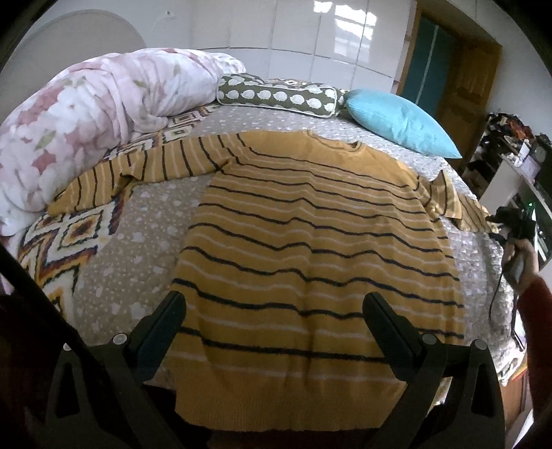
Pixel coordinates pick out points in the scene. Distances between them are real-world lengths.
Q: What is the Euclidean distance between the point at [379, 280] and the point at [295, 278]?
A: Roughly 9.3 centimetres.
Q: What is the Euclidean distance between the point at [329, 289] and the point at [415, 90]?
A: Roughly 338.1 centimetres.
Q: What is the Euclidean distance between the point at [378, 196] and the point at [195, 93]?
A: Roughly 58.6 centimetres.
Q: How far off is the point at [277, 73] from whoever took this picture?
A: Roughly 168.2 centimetres.
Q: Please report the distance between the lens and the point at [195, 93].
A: Roughly 51.7 centimetres.
